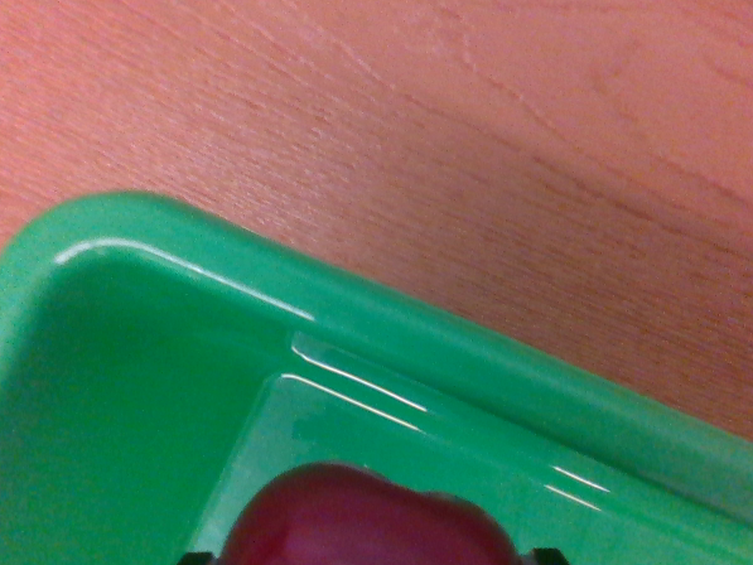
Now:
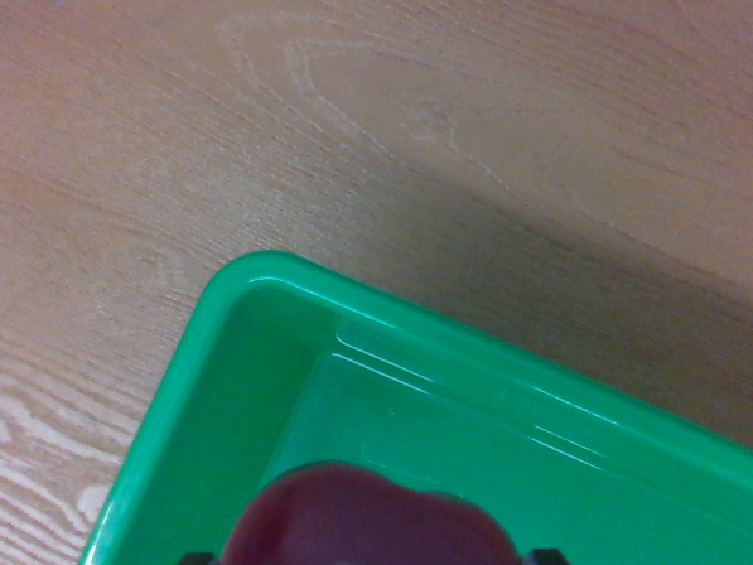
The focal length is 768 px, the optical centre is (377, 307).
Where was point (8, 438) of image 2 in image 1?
out of view
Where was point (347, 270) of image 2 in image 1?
[310, 248]
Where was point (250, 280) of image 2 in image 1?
[83, 250]
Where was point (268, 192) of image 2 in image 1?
[191, 132]
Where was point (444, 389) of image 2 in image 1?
[455, 426]
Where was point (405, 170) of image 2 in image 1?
[396, 99]
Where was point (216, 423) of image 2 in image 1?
[56, 509]
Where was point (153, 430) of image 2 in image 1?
out of view
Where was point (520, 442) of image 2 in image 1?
[570, 507]
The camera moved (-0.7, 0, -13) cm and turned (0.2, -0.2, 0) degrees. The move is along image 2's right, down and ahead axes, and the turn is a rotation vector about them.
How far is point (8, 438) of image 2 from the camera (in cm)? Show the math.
In image 1: out of view, so can't triangulate
Estimated depth ~ 40.9 cm
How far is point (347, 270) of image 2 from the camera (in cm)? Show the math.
In image 1: (310, 248)
Lens distortion: small
Corrected for the turn = (310, 248) rotated by (-0.2, 0.2, 0) degrees = (313, 251)
Disparity in x = 313 - 347 = -34 px
Pixels from centre = 313 - 377 = -64 px
Depth = (focal length * move right - pixels from centre * move ahead) / disparity = (768 * (-0.7) - (-64) * (-13)) / (-34) = (-537.6 - 832) / (-34) = -1369.6 / (-34) = 40.3 cm
